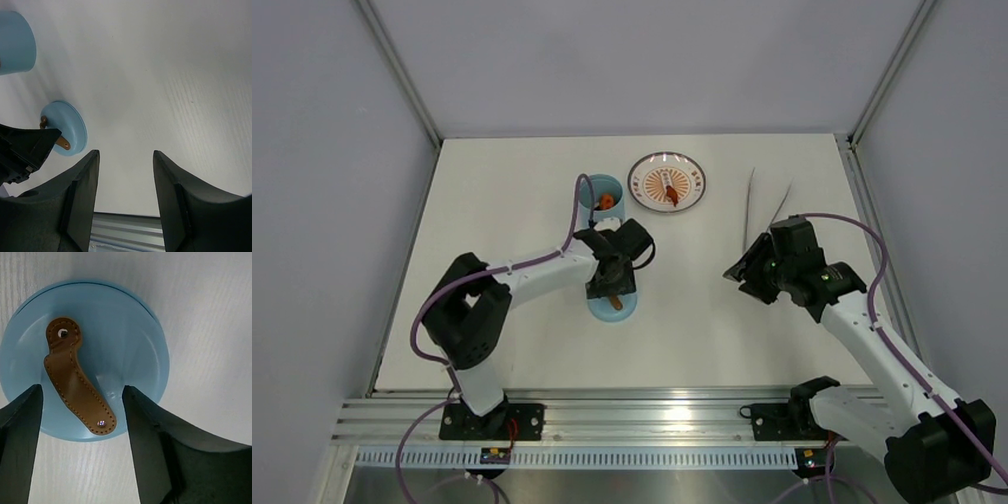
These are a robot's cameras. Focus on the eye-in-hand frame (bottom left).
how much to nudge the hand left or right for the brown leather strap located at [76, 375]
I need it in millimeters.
Left 5mm
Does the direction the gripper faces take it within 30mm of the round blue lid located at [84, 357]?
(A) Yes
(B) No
A
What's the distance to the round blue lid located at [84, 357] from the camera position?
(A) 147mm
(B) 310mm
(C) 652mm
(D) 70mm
A
